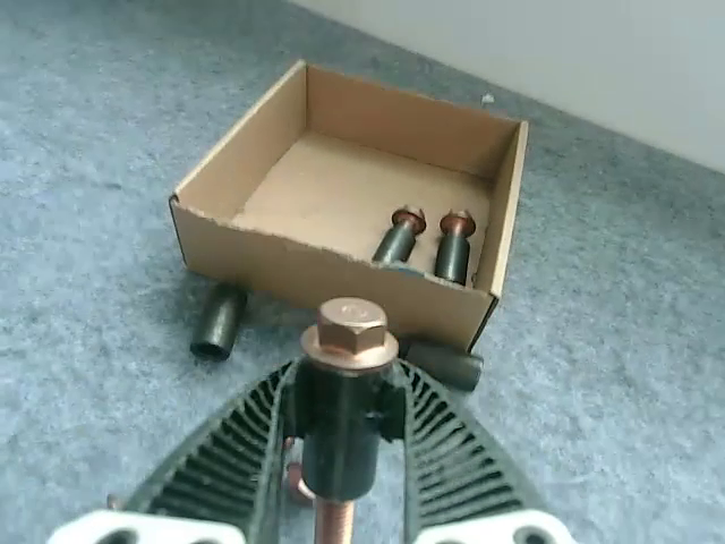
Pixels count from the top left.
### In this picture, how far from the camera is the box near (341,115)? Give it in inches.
About 13.7in

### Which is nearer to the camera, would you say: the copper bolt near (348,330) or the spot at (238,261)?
The copper bolt near (348,330)

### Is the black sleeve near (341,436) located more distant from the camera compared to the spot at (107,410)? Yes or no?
No

